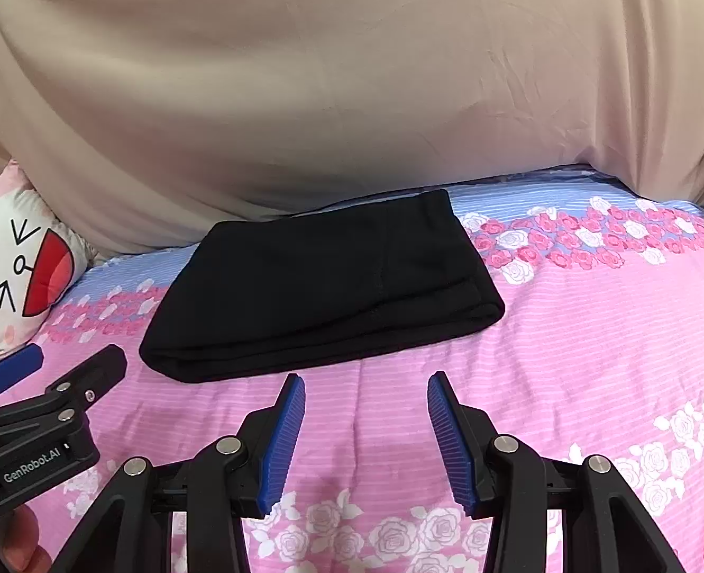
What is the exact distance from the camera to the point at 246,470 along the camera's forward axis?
0.072 metres

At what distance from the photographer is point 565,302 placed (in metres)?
0.242

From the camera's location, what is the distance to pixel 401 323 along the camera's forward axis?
9.30 inches

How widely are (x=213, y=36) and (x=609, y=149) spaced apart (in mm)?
493

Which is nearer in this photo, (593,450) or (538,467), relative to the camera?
(538,467)

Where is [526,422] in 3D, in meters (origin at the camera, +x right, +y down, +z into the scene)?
(0.110, 0.086, 0.173)

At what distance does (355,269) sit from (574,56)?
0.345m

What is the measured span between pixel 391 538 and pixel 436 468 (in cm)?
5.0

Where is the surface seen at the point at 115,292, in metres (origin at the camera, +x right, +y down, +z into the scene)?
(-0.368, 0.006, 0.410)

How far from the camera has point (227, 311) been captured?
0.267m

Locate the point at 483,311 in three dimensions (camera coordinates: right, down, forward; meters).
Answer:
(0.101, 0.019, 0.236)

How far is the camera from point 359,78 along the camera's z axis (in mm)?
271

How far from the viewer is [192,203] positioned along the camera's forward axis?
0.387 meters

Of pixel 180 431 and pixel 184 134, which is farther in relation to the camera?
pixel 184 134

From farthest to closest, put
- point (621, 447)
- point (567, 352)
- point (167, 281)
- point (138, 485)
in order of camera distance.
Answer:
point (167, 281) > point (567, 352) > point (621, 447) > point (138, 485)

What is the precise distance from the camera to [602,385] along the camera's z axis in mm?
173

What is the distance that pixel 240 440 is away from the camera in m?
0.079

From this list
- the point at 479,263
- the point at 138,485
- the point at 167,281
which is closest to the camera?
the point at 138,485

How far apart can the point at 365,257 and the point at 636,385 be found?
0.246 meters

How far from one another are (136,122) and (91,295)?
314 millimetres

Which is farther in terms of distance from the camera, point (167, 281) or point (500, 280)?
point (167, 281)

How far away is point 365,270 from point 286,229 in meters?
0.117

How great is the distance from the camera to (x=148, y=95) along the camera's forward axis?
0.253 m
